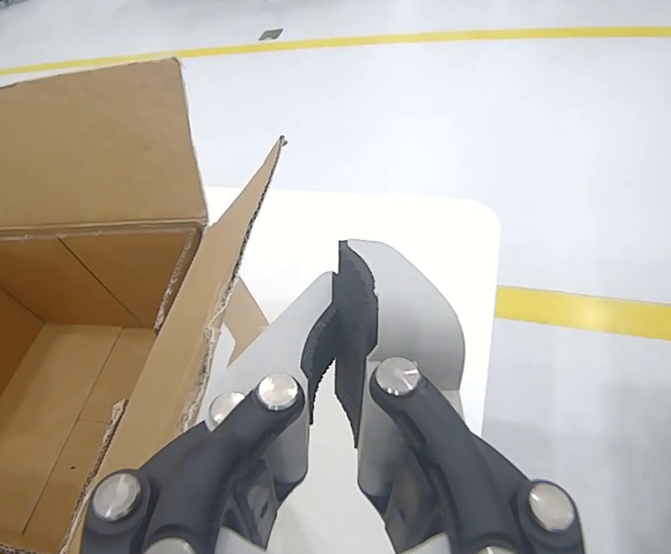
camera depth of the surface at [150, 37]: 2.7 m
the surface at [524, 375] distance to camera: 1.0 m
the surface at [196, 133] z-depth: 2.0 m
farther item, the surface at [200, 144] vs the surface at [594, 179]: The surface at [200, 144]
